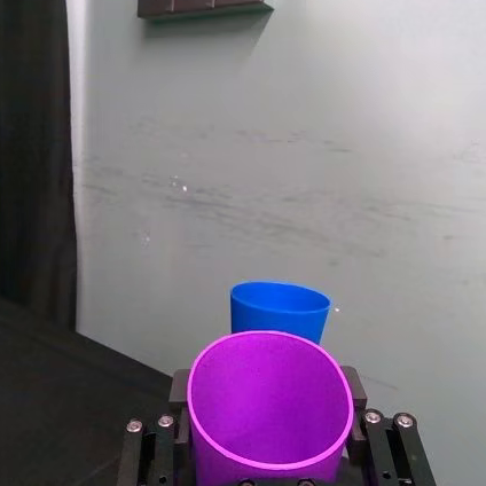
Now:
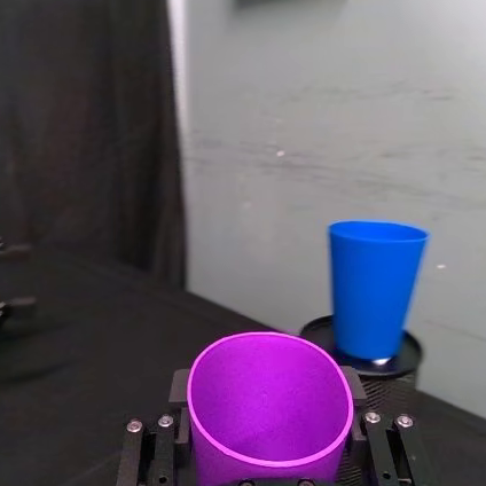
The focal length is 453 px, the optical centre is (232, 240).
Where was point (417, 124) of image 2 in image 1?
[318, 172]
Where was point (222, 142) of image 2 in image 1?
[123, 173]
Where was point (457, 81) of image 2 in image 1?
[356, 136]
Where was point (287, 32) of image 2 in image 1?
[195, 69]
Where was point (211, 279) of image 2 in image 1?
[105, 318]
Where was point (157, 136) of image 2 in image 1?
[52, 161]
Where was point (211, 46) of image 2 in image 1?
[116, 73]
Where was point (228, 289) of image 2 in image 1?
[123, 327]
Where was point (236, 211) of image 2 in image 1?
[135, 245]
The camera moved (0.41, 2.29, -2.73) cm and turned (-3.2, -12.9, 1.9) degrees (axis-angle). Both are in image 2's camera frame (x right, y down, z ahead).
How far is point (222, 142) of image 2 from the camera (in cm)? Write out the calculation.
Same point in image 1: (123, 173)
Lens distortion: small
Without the rotation = (123, 173) rotated by (3.2, 12.9, -1.9) degrees = (224, 151)
Shift in y = 151 − 142 = 9 px, too small to triangulate
Depth ≈ 96.8 cm
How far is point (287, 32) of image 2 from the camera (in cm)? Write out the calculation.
Same point in image 1: (195, 69)
Lens distortion: small
Without the rotation = (195, 69) rotated by (3.2, 12.9, -1.9) degrees = (292, 38)
Shift in y = 38 − 32 = 6 px, too small to triangulate
Depth ≈ 79.5 cm
